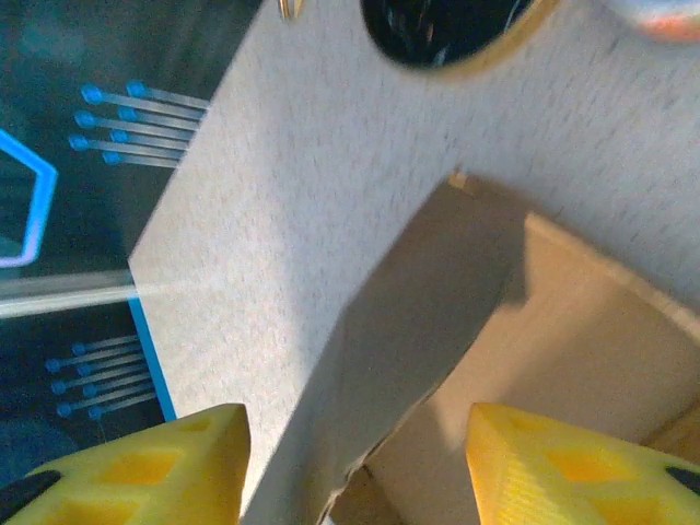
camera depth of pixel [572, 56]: 24 cm
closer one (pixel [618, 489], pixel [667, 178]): pixel [618, 489]
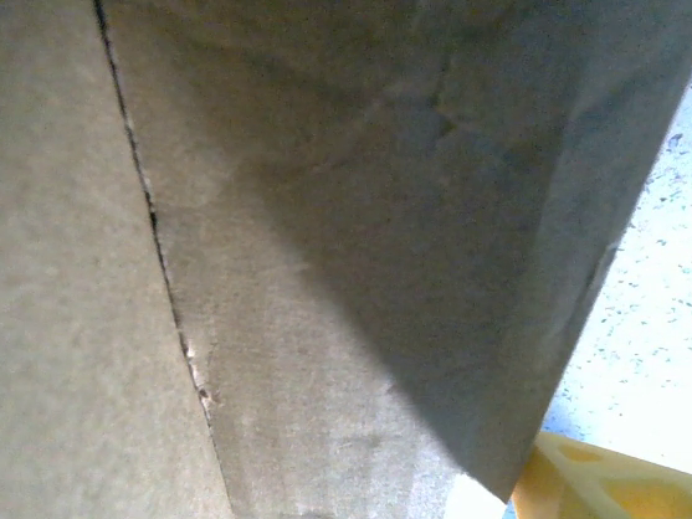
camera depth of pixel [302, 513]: 9 cm
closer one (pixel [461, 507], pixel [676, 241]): pixel [461, 507]
